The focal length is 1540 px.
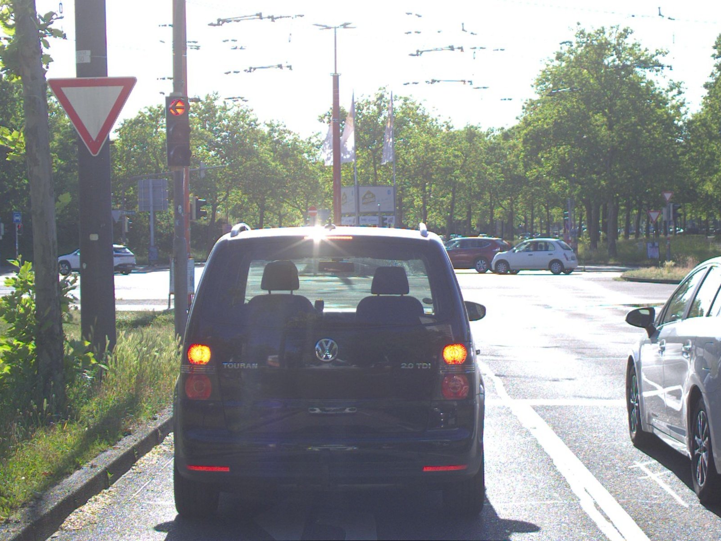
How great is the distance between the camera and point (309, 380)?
8.01 metres

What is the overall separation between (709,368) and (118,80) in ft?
24.1

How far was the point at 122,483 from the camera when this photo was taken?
9.71m

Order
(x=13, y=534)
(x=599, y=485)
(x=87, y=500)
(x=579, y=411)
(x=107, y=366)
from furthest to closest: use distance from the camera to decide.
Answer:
(x=579, y=411) → (x=107, y=366) → (x=599, y=485) → (x=87, y=500) → (x=13, y=534)

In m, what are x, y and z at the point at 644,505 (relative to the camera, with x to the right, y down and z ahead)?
(1.68, 1.38, 9.13)

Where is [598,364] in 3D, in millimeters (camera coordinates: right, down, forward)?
(3097, 1215, 20104)

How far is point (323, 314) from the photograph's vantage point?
389 inches

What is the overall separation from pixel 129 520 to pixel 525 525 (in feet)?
7.21

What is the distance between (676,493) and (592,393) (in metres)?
6.42

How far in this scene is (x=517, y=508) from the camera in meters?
9.14

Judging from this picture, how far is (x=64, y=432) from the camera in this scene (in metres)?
11.2

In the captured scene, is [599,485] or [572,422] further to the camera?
[572,422]

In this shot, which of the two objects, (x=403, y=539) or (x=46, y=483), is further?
(x=46, y=483)

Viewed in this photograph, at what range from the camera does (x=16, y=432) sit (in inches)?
418

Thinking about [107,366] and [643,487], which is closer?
[643,487]

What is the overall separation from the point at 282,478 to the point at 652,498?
256 cm

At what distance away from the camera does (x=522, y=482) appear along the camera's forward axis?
9975 mm

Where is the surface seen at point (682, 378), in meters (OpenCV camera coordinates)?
(2.08, 0.70, 9.97)

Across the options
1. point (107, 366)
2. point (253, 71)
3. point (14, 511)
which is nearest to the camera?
point (14, 511)

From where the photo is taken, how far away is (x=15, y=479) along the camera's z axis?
8.94m

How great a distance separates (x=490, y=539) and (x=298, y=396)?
49.6 inches

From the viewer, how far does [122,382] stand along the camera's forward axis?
1376 cm

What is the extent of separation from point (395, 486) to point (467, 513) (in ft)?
2.08
